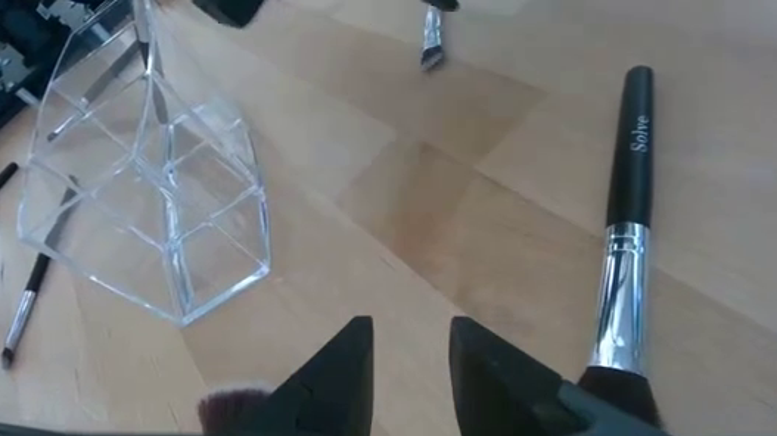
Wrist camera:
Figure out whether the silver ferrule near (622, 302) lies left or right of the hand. right
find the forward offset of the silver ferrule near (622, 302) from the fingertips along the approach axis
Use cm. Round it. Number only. 3
